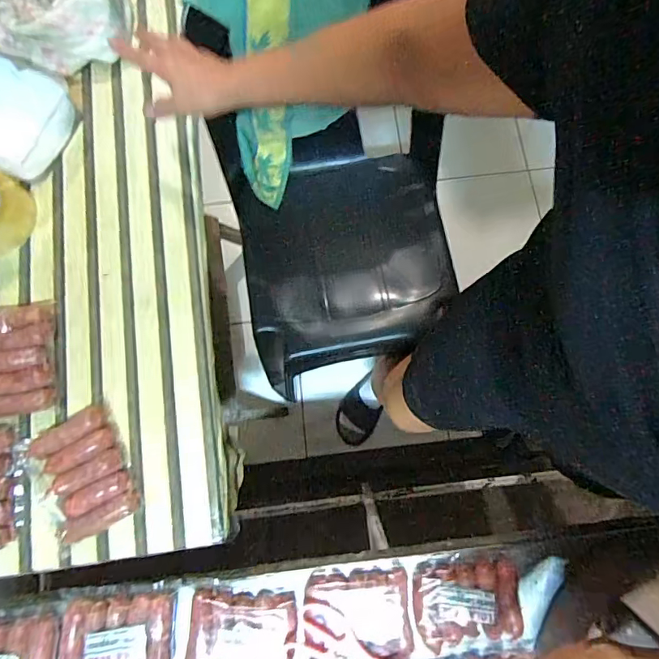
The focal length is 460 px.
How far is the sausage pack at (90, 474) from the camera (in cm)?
53.7
